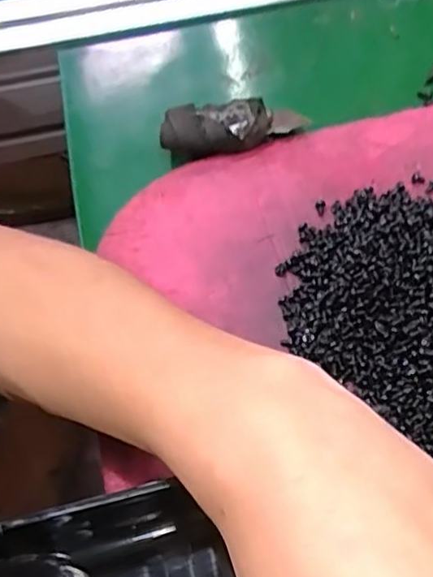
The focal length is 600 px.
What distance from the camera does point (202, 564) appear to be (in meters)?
0.214

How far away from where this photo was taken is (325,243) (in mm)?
278

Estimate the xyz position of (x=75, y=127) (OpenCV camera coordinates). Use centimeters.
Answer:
(-7.1, -8.0, 34.2)

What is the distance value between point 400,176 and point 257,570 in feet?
0.699

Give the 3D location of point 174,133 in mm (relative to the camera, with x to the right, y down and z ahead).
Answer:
(-19, -73, 316)

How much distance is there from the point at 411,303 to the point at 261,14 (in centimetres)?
20.5

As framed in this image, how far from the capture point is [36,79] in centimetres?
40.4

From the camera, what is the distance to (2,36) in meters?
0.391

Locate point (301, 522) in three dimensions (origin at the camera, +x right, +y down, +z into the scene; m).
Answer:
(0.021, 0.056, 0.137)

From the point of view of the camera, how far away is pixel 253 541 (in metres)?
0.141

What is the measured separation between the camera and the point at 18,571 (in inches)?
8.21

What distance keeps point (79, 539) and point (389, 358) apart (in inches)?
5.57

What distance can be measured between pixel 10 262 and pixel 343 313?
135mm

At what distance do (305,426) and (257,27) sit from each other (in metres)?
0.280

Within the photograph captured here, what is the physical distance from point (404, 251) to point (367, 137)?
0.241 ft

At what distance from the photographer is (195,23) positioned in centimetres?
37.5

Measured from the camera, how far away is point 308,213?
0.950 ft

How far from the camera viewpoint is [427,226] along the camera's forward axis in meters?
0.270
